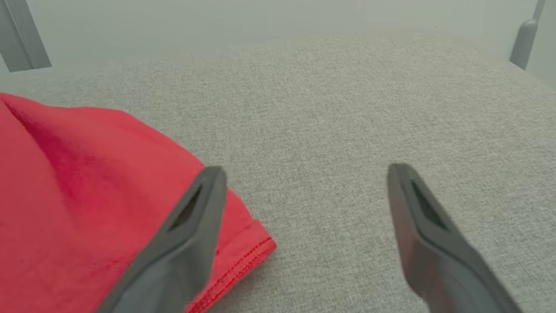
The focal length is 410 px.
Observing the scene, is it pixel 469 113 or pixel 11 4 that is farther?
pixel 11 4

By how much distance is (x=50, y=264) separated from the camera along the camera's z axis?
170mm

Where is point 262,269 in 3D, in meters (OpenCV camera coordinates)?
(-0.008, 0.058, 0.209)

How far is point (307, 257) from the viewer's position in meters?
0.21

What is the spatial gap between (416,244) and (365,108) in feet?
0.83

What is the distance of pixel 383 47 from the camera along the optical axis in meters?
0.43

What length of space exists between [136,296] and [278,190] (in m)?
0.18

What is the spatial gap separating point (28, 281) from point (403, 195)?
0.510 ft

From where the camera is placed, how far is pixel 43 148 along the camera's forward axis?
8.71 inches

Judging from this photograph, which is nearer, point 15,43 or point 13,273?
point 13,273

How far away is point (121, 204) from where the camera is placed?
0.20 meters

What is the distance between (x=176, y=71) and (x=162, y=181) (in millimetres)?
213

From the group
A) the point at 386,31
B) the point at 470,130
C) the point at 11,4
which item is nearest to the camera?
the point at 470,130

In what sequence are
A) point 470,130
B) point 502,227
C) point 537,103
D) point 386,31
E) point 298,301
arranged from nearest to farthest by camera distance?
point 298,301 → point 502,227 → point 470,130 → point 537,103 → point 386,31

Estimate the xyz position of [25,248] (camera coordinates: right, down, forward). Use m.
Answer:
(-0.107, 0.039, 0.174)

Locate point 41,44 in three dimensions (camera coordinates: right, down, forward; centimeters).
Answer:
(-40.7, -19.2, 69.8)

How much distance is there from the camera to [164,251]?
80mm

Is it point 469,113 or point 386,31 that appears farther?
point 386,31

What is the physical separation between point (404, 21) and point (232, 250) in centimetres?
72.7

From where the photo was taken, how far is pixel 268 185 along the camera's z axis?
255 millimetres

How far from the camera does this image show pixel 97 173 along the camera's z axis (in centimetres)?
21.0

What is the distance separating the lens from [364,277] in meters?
0.20

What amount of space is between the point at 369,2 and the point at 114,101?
56.9cm
